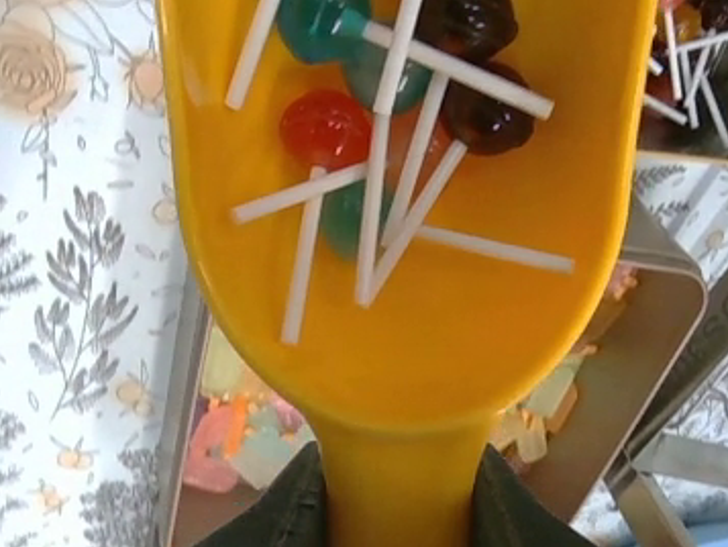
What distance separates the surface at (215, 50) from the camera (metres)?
~0.107 m
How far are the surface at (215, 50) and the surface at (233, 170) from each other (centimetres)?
~1.5 cm
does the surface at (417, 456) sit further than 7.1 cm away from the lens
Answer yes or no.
Yes
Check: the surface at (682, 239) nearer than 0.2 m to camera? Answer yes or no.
No
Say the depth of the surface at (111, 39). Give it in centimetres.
~26.0 cm
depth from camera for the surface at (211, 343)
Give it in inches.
~12.5 in
